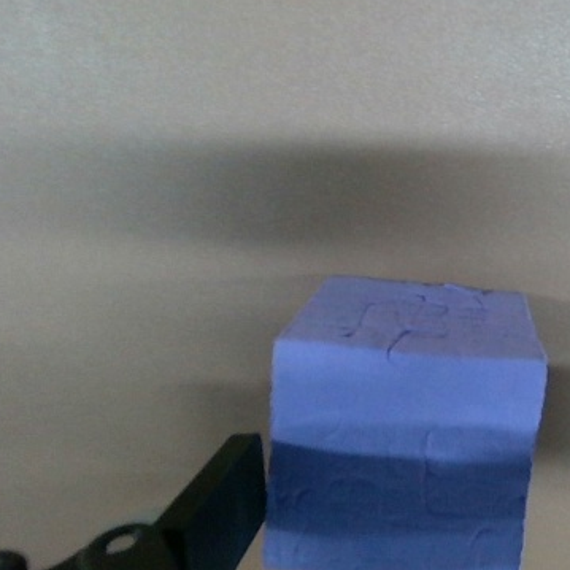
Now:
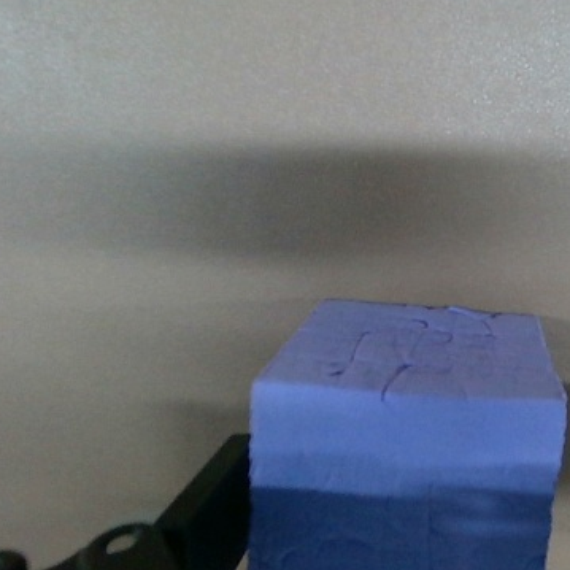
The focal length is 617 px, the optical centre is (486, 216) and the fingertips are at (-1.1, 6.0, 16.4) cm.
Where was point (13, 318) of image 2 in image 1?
[42, 299]
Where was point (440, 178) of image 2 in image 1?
[437, 168]
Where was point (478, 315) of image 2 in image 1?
[471, 291]
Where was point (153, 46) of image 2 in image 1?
[176, 47]
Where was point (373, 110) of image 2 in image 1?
[377, 105]
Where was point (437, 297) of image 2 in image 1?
[434, 276]
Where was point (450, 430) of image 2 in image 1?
[446, 385]
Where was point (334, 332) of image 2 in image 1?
[342, 302]
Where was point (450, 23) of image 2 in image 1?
[446, 26]
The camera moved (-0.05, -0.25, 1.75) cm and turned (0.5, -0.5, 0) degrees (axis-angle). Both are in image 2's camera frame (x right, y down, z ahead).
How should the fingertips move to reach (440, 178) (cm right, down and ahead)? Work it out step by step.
Same point in image 1: (437, 168)
Lens distortion: small
Without the rotation = (437, 168) rotated by (-0.5, 0.5, 0) degrees = (442, 173)
Shift in y = 173 - 178 = -5 px, too small to triangulate
Estimated depth ≈ 16.8 cm
Right of the camera = (x - centre x) · depth / focal length = (440 - 486) · 16.8 / 617 = -1.3 cm
Down from the camera = (y - centre y) · depth / focal length = (178 - 216) · 16.8 / 617 = -1.0 cm
From the fingertips = (right, down, depth) - fingertips = (-1.3, -1.0, 16.8) - (-1.1, 6.0, 16.4) = (-0.2, -7.0, 0.4) cm
Between the fingers? no
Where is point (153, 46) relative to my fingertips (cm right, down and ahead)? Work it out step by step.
Same point in image 1: (176, 47)
Lens distortion: small
Without the rotation = (176, 47) rotated by (-0.5, 0.5, 0) degrees = (183, 53)
Shift in x = 183 - 153 = 30 px
Pixels from centre = 183 - 486 = -303 px
Depth = (focal length · move right - pixels from centre · move ahead) / shift = (617 · (-0.05) - (-303) · 1.75) / 30 = (-30.85 - (-530.25)) / 30 = 499.4 / 30 = 16.6 cm
Right of the camera = (x - centre x) · depth / focal length = (153 - 486) · 16.6 / 617 = -9.0 cm
Down from the camera = (y - centre y) · depth / focal length = (46 - 216) · 16.6 / 617 = -4.6 cm
From the fingertips = (right, down, depth) - fingertips = (-9.0, -4.6, 16.6) - (-1.1, 6.0, 16.4) = (-7.9, -10.6, 0.2) cm
Between the fingers? no
